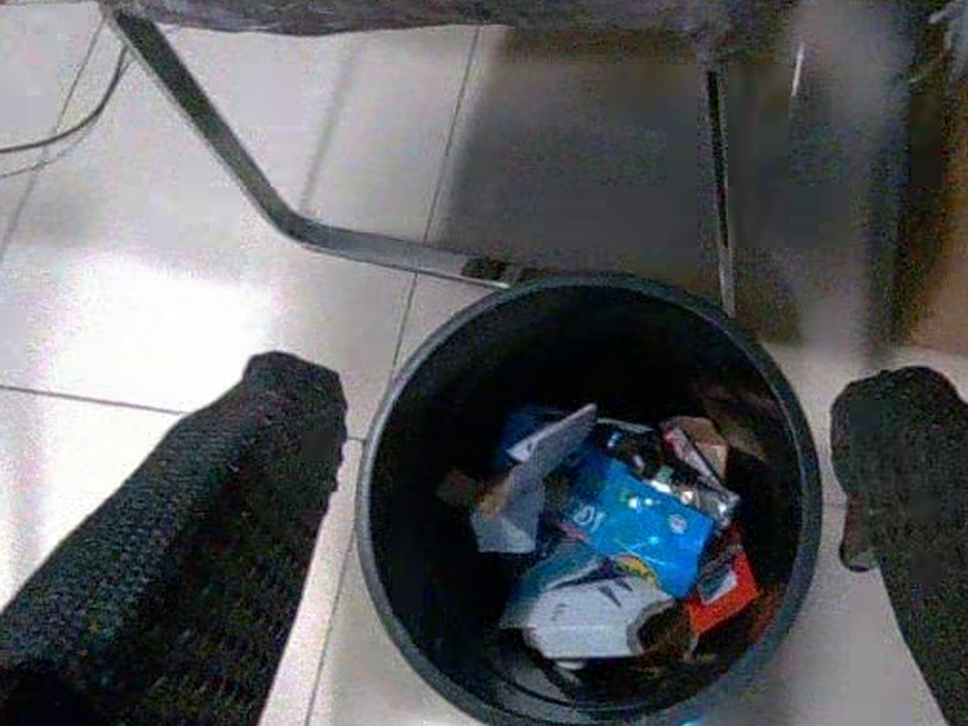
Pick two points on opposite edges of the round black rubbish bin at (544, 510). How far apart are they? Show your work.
Real size ~ 26.2 cm
Edges: (359, 510), (820, 510)
Size in pixels = 820 - 359 = 461 px
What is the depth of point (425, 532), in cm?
50.5
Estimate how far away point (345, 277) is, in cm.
83.1
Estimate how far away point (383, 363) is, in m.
0.786
